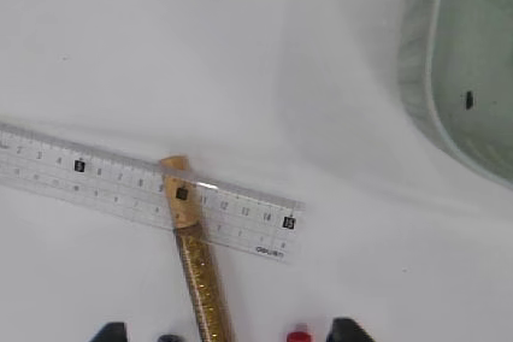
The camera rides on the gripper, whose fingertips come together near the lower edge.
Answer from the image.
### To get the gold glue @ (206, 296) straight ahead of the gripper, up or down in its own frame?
down

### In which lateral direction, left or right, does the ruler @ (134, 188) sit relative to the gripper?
left

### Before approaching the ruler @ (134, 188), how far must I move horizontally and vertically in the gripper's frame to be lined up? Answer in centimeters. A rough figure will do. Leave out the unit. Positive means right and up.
[-4, -3]

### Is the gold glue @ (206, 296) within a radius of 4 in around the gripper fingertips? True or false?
False.

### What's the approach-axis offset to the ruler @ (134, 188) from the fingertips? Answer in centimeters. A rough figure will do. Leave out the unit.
16

